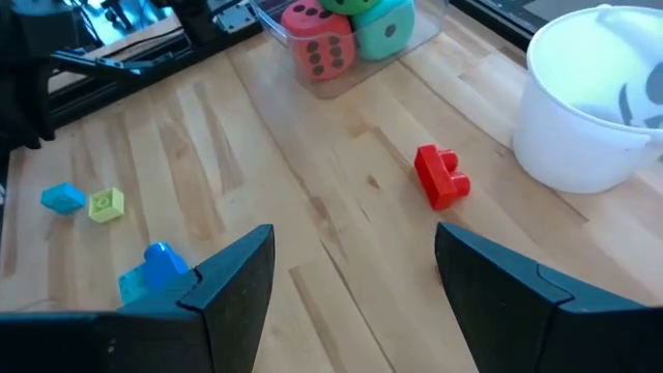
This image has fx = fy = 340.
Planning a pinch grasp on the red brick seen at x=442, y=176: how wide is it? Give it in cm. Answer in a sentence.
The physical width of the red brick seen at x=442, y=176 comes out to 4.5 centimeters.

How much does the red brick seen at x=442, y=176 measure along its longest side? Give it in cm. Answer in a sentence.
At its longest, the red brick seen at x=442, y=176 measures roughly 6.5 centimeters.

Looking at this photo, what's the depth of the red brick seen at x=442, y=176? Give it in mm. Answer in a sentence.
Relative to the camera, the red brick seen at x=442, y=176 sits at a depth of 335 millimeters.

